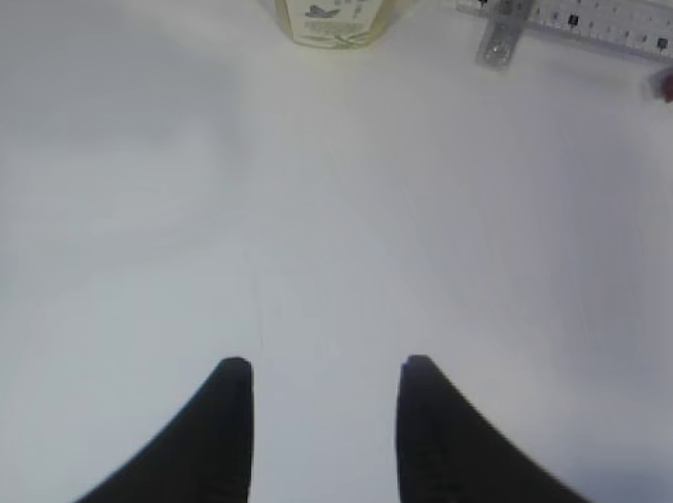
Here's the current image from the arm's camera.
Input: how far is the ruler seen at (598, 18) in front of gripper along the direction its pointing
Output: 27.6 centimeters forward.
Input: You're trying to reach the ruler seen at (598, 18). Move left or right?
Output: For the ruler seen at (598, 18), it's right.
